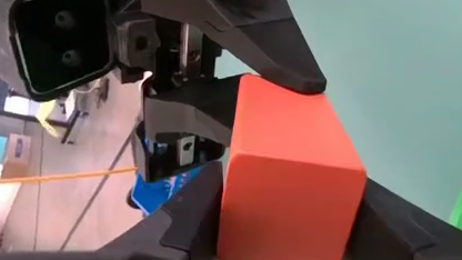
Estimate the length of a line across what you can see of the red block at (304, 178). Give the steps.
Physical size ≈ 2.9 cm
Edge pixels: (228, 167), (363, 188)
Size in the image = √((363 - 228)² + (188 - 167)²) = 137 px
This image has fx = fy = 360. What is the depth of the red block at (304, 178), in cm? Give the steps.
Distance = focal length × physical size / size in the image = 360 × 2.9 / 137 = 7.6 cm
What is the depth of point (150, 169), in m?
0.21
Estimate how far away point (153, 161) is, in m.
0.21
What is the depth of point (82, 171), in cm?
374.4
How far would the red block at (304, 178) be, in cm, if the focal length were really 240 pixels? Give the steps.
Distance = focal length × physical size / size in the image = 240 × 2.9 / 137 = 5.1 cm
